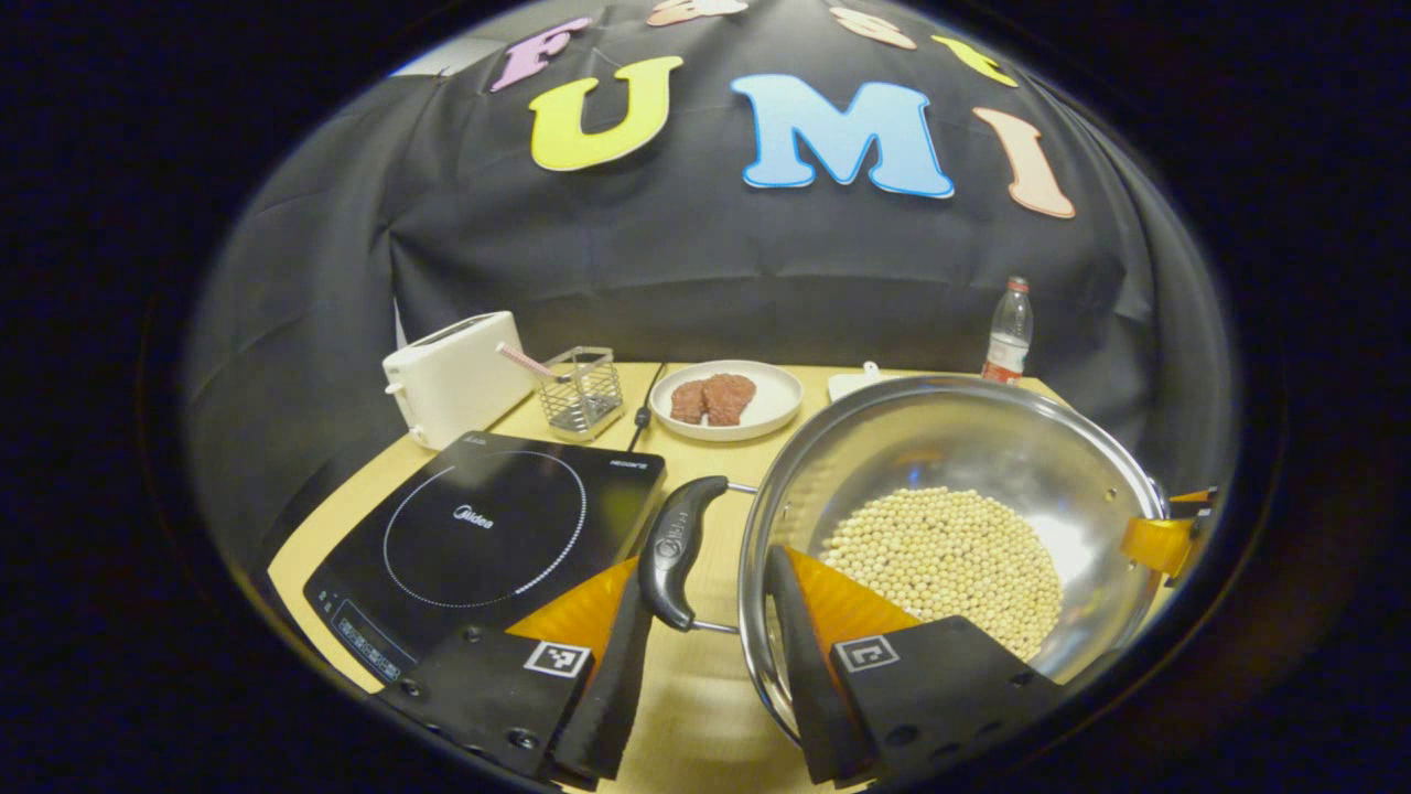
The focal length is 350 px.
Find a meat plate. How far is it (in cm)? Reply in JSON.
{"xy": [772, 389], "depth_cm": 52.2}
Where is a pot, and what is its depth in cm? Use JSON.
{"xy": [967, 433], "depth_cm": 21.0}
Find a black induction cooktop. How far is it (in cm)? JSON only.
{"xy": [521, 511], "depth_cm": 25.0}
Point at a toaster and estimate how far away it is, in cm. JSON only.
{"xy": [458, 384], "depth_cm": 42.7}
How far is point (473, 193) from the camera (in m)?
0.519
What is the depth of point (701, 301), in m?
0.592
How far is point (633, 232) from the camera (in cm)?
54.7
